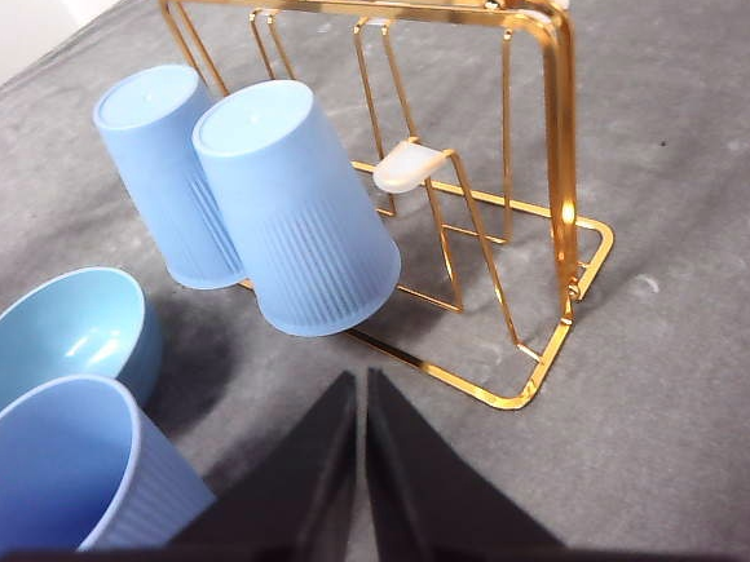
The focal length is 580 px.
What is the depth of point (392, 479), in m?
0.09
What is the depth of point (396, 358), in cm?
32.2
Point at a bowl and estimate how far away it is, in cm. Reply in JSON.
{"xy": [87, 322], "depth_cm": 37.7}
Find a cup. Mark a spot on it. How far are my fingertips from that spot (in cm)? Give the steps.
Where the fingertips would meet: pixel (362, 389), depth ≈ 12.3 cm
Cup: pixel (317, 251), depth ≈ 26.7 cm
Ahead = object depth - fingertip depth = 26.7 - 12.3 = 14.4 cm
Right of the fingertips ≈ -2.0 cm
Down from the fingertips ≈ -2.9 cm
Straight-line distance = sqrt(ahead^2 + right^2 + down^2) = sqrt(14.4^2 + (-2.0)^2 + (-2.9)^2) = 14.8 cm
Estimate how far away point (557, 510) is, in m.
0.25
